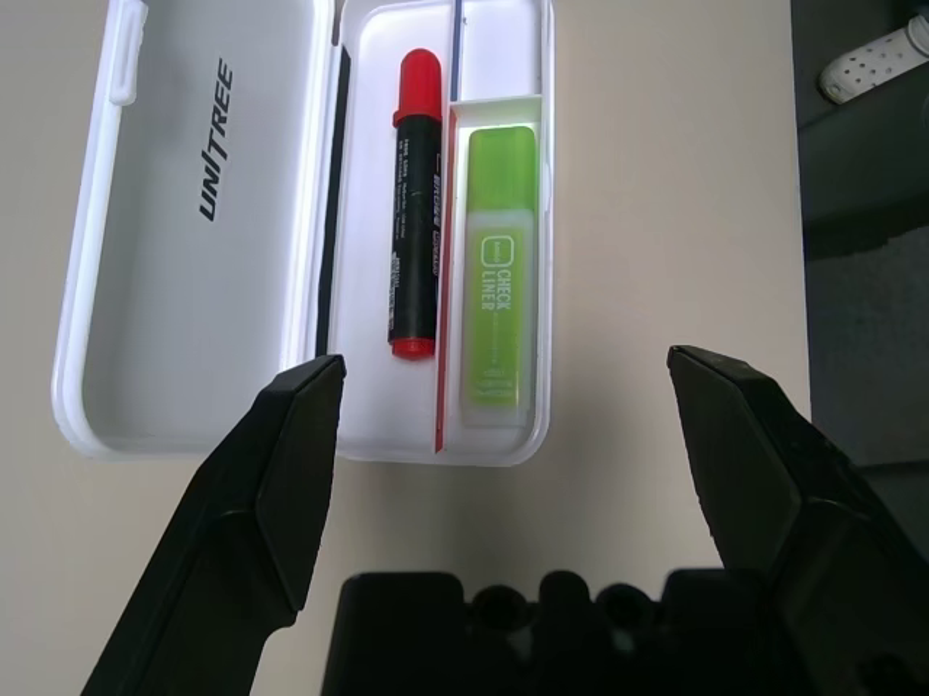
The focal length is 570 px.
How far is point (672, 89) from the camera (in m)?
0.219
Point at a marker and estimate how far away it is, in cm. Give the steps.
Pixel: (417, 119)
Edge pixels: (394, 203), (439, 205)
Apparent size = √((439 − 394)² + (205 − 203)²) = 45 px
Actual size ≈ 1.7 cm
Depth = focal length × actual size ÷ apparent size = 570 × 1.7 ÷ 45 = 21.5 cm
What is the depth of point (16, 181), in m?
0.263
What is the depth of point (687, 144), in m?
0.214
